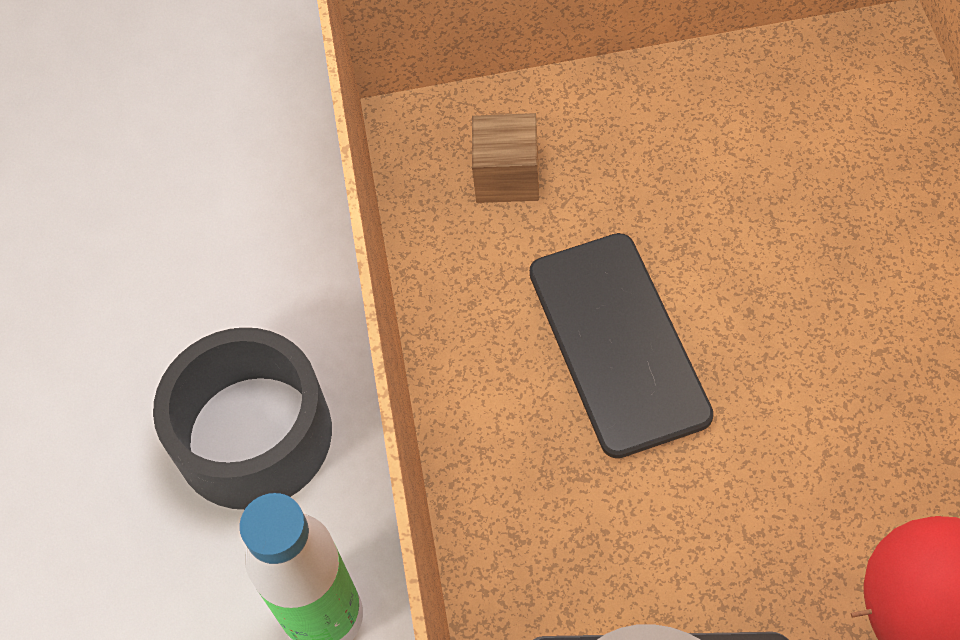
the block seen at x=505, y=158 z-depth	32.7 inches
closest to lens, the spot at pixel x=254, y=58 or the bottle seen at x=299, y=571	The bottle seen at x=299, y=571
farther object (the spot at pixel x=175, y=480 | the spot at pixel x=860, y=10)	The spot at pixel x=860, y=10
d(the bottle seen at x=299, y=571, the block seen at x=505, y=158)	12.3 inches
